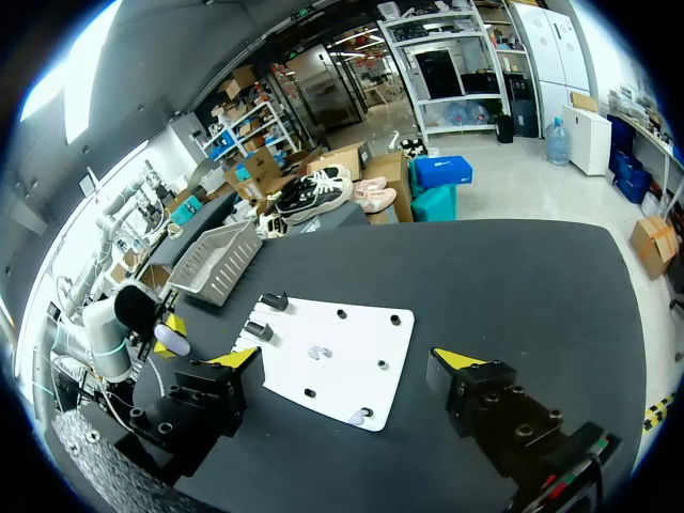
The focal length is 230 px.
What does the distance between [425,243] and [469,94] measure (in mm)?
2775

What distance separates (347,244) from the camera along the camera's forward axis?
0.440 meters

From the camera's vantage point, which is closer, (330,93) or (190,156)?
(190,156)

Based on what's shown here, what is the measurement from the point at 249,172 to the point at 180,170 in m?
2.741

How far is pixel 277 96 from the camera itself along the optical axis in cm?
247.4

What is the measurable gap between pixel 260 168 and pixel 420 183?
2111mm

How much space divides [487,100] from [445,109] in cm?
61.0

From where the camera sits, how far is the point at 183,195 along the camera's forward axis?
236.3 centimetres

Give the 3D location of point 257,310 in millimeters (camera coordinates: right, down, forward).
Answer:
(-173, 82, 407)

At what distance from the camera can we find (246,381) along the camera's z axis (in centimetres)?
8.4

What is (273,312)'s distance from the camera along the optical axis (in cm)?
38.5

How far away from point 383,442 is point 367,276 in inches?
9.79

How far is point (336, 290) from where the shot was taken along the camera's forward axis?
0.371m

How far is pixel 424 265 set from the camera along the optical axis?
1.085 feet

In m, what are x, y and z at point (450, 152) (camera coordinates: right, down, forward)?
(1.172, -1.312, 2.109)

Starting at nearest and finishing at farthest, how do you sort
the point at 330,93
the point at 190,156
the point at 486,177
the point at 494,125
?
1. the point at 486,177
2. the point at 494,125
3. the point at 190,156
4. the point at 330,93

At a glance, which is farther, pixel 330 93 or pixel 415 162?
pixel 330 93

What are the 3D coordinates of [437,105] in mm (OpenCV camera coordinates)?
(1178, -2114, 2181)

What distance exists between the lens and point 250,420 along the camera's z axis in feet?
0.857

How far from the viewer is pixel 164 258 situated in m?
1.261

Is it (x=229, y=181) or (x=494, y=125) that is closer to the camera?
(x=494, y=125)

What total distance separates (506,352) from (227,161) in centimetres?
491.4

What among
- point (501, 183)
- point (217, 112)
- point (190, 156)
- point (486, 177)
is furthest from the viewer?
point (190, 156)
